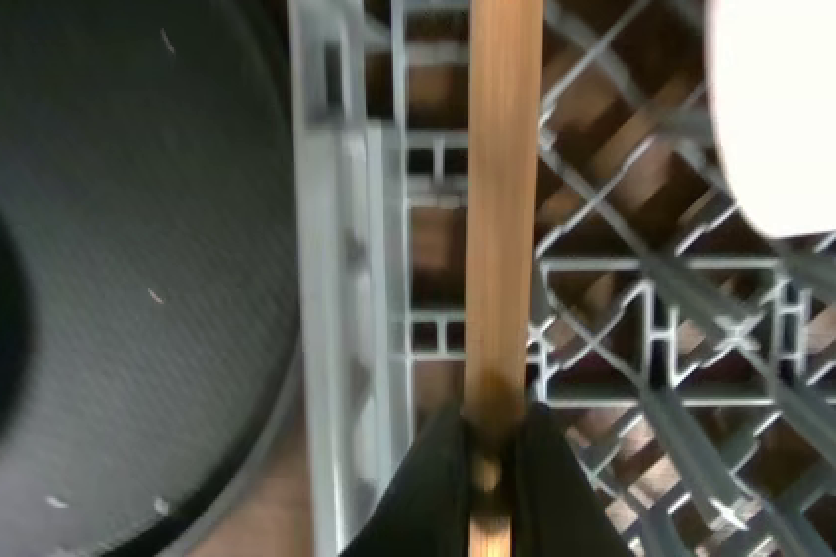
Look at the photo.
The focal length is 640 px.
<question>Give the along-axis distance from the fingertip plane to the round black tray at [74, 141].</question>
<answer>About 173 mm.</answer>
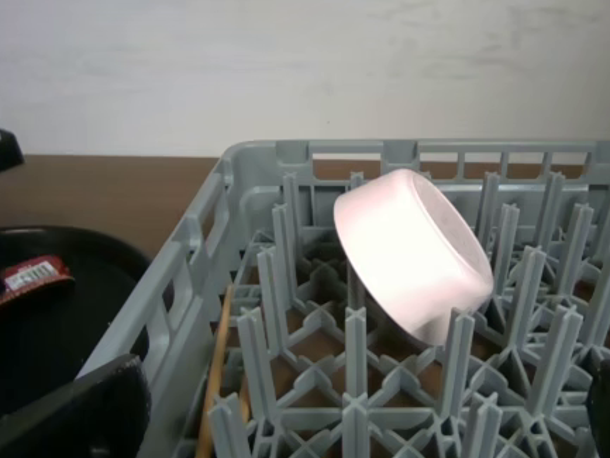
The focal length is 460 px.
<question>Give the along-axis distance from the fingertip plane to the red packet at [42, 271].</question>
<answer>About 263 mm.</answer>
